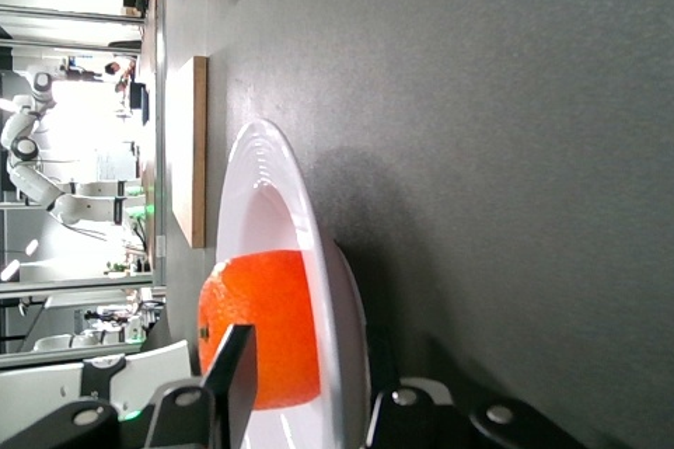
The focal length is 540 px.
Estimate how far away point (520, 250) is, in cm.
13.4
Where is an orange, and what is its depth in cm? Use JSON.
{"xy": [261, 288], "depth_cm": 20.0}
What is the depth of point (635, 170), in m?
0.103
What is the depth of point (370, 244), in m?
0.215
